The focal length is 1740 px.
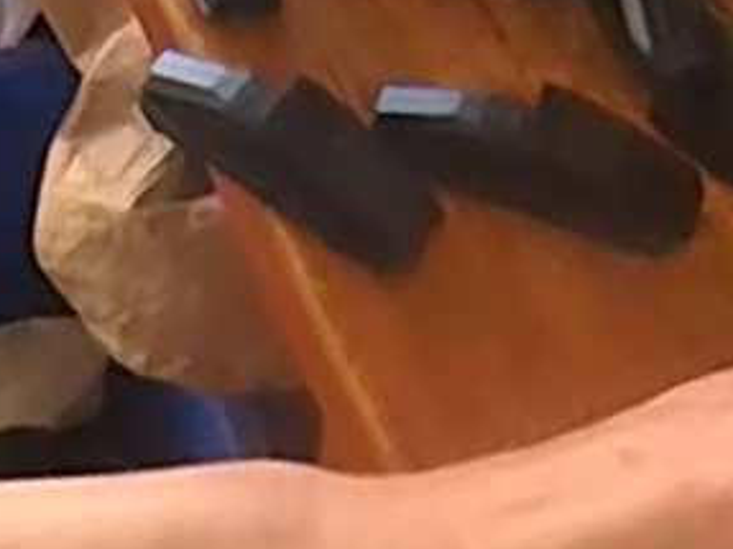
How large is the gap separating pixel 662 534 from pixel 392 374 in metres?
0.10

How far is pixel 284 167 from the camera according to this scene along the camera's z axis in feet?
1.26

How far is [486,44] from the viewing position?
0.43 meters

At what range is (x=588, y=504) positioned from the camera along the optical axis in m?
0.30

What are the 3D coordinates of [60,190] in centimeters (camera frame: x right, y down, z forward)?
(-10.6, -2.9, 59.7)

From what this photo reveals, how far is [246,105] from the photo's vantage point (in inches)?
15.10

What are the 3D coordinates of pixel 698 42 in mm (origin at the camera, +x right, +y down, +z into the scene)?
(76, -54, 410)

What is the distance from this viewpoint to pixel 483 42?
429 millimetres

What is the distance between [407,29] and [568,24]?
0.04 meters

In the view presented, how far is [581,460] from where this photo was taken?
312mm

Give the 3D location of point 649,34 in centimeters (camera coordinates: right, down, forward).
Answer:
(6.6, -5.6, 41.5)

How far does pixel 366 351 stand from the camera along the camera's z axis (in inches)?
15.05

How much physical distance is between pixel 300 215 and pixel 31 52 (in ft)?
1.35

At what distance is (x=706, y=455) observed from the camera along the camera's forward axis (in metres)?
0.30

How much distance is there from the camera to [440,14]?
431mm
